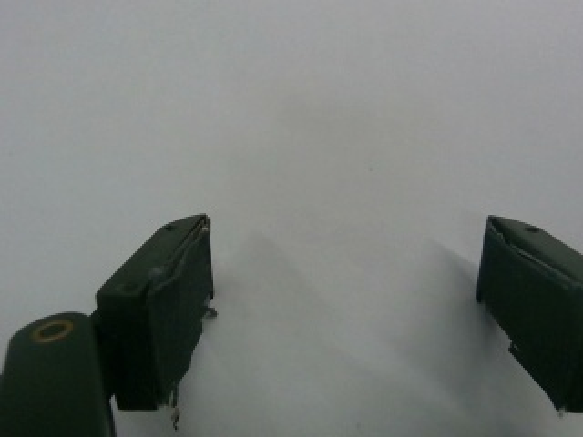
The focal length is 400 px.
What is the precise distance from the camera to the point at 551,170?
127 mm

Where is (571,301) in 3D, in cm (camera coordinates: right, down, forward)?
(4.7, 1.4, 6.4)

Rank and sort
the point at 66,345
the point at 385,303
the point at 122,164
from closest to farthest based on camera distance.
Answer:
the point at 66,345 → the point at 385,303 → the point at 122,164

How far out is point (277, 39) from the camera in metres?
0.159

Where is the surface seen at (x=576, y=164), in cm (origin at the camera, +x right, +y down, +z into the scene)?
(9.7, -1.8, 12.8)

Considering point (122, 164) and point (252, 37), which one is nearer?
point (122, 164)

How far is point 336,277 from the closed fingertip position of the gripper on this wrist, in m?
0.011

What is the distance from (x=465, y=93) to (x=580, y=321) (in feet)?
0.342

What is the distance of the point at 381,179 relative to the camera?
0.416 feet

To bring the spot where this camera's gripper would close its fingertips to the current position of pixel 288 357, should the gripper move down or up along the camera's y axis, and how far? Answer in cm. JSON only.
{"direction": "down", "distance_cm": 3.0}

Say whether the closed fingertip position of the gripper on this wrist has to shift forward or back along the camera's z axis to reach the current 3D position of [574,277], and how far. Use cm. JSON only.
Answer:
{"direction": "back", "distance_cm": 4.7}

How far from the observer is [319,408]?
9.7cm

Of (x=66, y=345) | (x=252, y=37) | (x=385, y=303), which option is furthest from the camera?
(x=252, y=37)

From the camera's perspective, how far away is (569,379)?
6.5cm

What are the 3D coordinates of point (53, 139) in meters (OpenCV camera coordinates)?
(-0.080, -0.027, 0.137)

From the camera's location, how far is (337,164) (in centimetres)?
13.0

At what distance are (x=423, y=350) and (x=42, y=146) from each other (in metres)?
0.136

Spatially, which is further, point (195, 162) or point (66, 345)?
point (195, 162)

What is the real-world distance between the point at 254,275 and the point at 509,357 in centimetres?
7.2

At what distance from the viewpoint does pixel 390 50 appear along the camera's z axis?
154 millimetres

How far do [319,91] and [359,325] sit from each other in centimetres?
8.5

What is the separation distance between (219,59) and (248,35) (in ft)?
0.057

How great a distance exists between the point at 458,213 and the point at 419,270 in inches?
0.92

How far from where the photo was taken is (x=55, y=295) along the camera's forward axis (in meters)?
0.111

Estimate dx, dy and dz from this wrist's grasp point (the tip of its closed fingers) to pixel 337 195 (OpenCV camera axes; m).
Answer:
(0.000, -0.014, 0.013)

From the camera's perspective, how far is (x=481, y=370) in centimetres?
10.0
